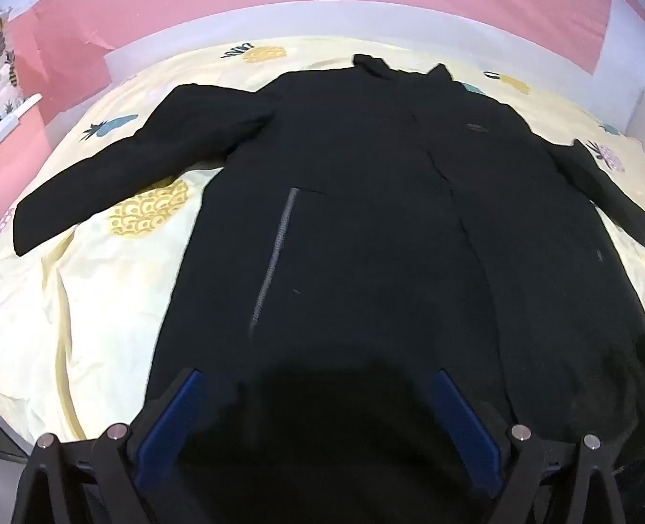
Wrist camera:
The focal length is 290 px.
Prompt: Tell me the distance from the viewpoint to the grey pocket zipper. Don't guess: give "can't see it" if it isn't shown.
Response: 0.215 m

Prompt: Give a pixel on a large black jacket, and its distance along the optical axis in metres. Don't guess: give "can't see it" if it isn't shown.
Response: <359, 208>, 0.248 m

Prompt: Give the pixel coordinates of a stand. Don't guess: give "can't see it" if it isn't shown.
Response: can't see it

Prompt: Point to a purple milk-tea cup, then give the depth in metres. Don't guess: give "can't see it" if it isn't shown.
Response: can't see it

Prompt: Checking: how far is the point at <527, 316> from my camera right now?
Response: 0.185 m

